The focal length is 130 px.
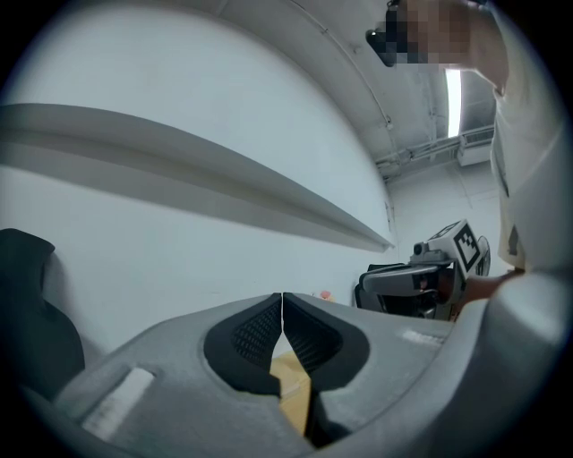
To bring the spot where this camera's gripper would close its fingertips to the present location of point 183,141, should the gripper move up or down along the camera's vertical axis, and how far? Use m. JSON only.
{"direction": "up", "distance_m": 0.286}

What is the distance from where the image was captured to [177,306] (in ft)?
1.01

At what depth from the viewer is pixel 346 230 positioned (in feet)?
3.61

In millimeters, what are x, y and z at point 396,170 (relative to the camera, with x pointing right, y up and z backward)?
(2554, 1327, -2474)

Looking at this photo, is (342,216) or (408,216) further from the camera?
(408,216)

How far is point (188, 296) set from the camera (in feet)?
1.10

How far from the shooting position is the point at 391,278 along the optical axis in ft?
0.43

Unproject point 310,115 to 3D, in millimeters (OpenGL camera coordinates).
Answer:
(156, 710, -705)

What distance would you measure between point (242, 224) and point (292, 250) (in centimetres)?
27.5

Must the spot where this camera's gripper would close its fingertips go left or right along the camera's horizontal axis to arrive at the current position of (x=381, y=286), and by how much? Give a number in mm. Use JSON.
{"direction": "right", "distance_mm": 111}

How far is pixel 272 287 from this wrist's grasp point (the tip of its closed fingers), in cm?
48.1

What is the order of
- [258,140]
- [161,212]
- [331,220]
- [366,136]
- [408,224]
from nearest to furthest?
[161,212], [258,140], [331,220], [366,136], [408,224]

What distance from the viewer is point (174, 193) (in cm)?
34.9

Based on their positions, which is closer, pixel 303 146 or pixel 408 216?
pixel 303 146

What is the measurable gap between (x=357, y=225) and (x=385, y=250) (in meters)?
1.84

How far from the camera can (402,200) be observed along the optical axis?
2.78m

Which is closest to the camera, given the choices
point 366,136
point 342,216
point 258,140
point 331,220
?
point 258,140

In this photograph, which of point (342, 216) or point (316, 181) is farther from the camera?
point (342, 216)

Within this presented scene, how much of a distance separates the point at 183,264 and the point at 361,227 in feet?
4.01

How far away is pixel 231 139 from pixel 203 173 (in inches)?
6.67

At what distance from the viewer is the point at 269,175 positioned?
17.75 inches

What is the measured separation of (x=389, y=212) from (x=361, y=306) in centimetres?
249.1

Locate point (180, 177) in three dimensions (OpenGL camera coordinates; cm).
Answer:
(-34.6, 16.5, -36.4)

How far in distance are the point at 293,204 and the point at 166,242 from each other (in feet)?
1.84

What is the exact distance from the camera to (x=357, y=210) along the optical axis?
2.993 ft

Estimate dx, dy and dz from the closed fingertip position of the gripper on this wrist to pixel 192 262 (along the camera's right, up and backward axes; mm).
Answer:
(-296, -55, -256)

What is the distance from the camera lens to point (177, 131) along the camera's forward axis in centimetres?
24.1
